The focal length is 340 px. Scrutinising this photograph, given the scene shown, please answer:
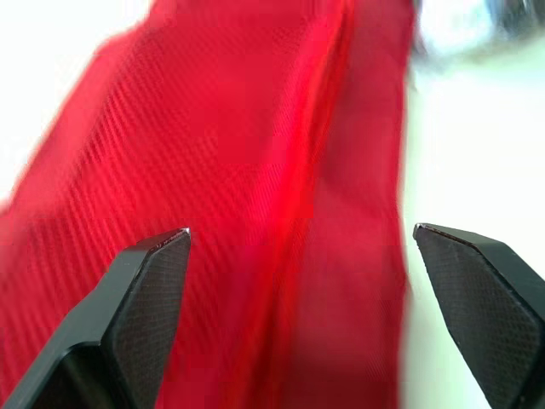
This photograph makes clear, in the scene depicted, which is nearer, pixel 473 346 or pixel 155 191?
pixel 473 346

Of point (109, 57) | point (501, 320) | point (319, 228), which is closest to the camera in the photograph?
point (501, 320)

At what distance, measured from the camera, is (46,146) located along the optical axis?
15.5 cm

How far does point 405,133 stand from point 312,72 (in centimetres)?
4.9

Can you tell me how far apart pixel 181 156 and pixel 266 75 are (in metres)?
0.06

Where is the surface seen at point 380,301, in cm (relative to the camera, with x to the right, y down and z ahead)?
(3.6, 3.2, 11.2)

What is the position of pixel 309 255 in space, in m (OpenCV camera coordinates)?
(0.013, 0.018, 0.120)

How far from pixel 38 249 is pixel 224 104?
9.6cm

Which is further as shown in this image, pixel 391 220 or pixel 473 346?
pixel 391 220

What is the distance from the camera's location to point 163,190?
0.14 metres

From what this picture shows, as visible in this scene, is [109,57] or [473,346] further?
[109,57]

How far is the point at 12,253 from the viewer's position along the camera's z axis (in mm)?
120

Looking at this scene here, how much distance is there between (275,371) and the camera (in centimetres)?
10.8

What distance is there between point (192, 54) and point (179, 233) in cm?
11.3

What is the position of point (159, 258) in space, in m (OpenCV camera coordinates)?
(-0.026, 0.012, 0.078)

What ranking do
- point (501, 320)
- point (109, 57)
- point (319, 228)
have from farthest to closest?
point (109, 57) → point (319, 228) → point (501, 320)

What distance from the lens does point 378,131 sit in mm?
145

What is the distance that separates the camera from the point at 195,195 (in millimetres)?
133

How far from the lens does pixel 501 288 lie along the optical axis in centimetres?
6.4

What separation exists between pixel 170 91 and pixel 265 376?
130mm

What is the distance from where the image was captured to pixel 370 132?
0.14m

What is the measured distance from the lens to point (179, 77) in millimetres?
164

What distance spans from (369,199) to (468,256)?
0.06 metres
